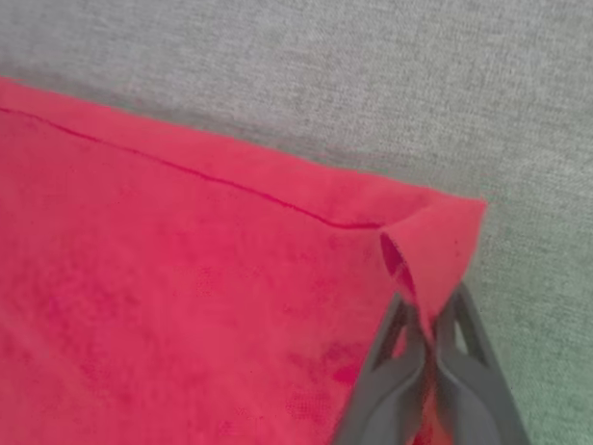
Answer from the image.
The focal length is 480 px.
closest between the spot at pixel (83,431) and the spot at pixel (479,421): The spot at pixel (479,421).
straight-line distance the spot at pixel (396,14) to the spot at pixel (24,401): 16 cm.
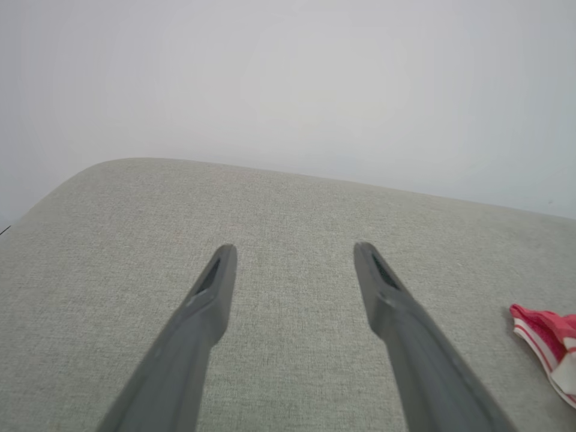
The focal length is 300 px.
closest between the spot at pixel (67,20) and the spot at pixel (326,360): The spot at pixel (326,360).
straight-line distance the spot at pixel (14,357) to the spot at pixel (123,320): 6 cm.
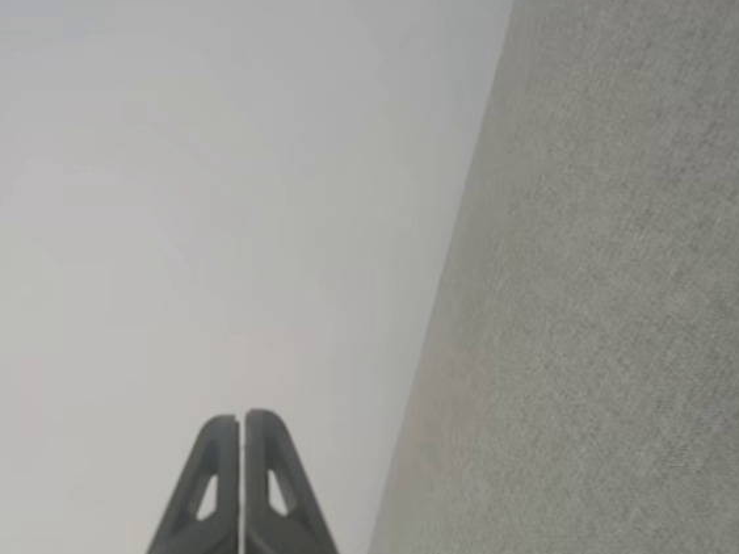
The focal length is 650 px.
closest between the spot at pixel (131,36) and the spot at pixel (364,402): The spot at pixel (131,36).
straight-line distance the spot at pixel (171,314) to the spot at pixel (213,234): 8 cm.
